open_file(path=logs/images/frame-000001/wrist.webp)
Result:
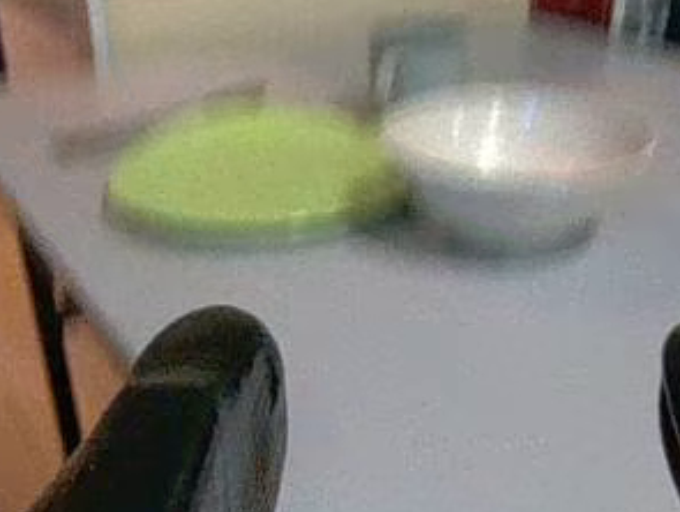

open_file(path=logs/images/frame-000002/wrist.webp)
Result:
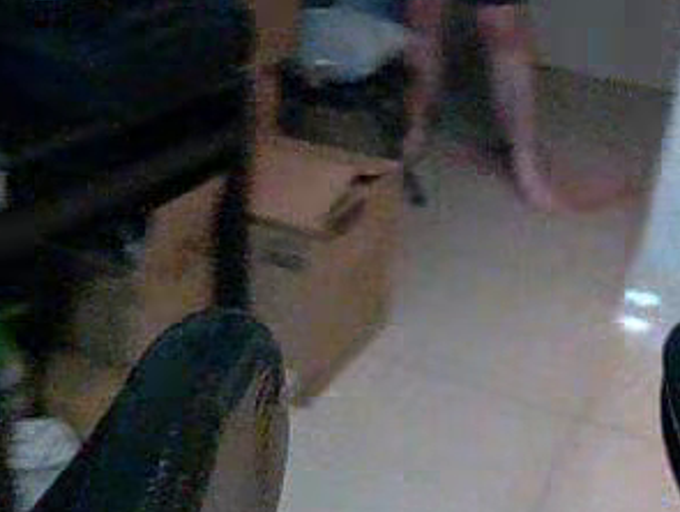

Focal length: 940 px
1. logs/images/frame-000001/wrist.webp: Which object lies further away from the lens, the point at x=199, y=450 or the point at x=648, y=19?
The point at x=648, y=19
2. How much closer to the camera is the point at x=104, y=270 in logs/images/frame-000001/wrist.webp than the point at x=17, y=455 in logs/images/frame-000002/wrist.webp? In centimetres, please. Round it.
56 cm
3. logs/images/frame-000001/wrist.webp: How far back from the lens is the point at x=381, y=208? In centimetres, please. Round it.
56 cm
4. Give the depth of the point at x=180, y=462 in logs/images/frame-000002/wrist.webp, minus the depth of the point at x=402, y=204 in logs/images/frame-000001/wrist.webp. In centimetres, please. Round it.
-50 cm
